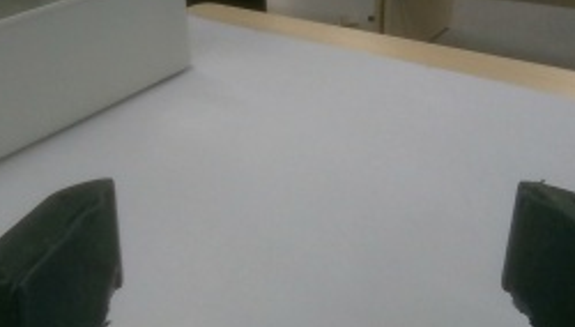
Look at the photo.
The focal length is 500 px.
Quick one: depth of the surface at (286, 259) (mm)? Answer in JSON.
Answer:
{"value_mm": 260}
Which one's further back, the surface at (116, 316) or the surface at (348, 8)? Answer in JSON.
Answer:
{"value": "surface at (348, 8)"}
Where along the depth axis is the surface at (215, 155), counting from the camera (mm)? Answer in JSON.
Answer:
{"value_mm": 346}
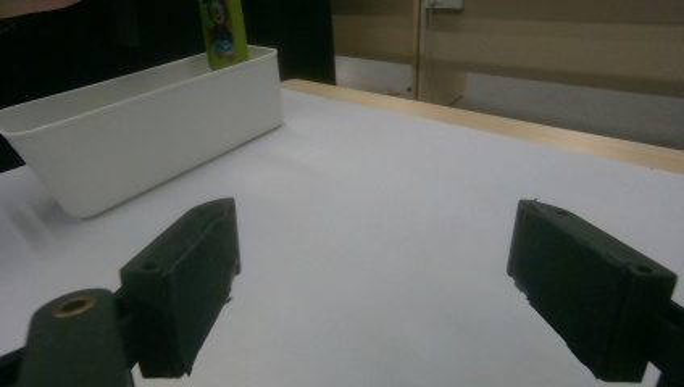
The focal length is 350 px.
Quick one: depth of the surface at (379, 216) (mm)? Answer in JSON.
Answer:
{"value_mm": 298}
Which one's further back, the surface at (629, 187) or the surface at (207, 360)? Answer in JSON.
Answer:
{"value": "surface at (629, 187)"}
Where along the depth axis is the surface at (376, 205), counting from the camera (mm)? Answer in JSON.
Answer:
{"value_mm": 311}
